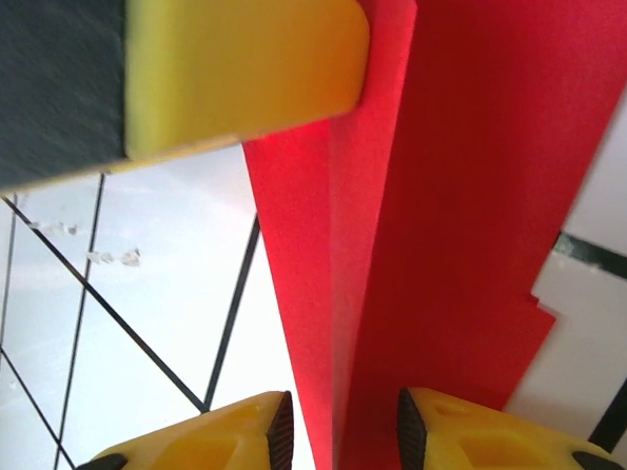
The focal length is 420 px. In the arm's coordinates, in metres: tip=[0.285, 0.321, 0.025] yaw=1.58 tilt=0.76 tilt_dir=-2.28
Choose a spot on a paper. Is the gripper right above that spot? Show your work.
Paper: at (474, 211)
Going straight down, the gripper lands at: (353, 407)
Error right in the image ≈ 0.027 m
Error up in the image ≈ 0.044 m
Image right, in the arm's axes = (cos(yaw), sin(yaw)) = (cos(1.58), sin(1.58)) = (-0.009, 1.000)
Image up, in the arm's axes = (-sin(yaw), cos(yaw)) = (-1.000, -0.009)
Move = error right × image right + error up × image up = 0.027 × (-0.009, 1.000) + 0.044 × (-1.000, -0.009) = (-0.044, 0.027) m
Target = tip + move = (0.285, 0.321) + (-0.044, 0.027) = (0.241, 0.348) m
Distance to move = √((-0.044)² + 0.027²) = 0.052 m
Lined up (within 0.02 m)? 0.052 ≥ 0.02, so no
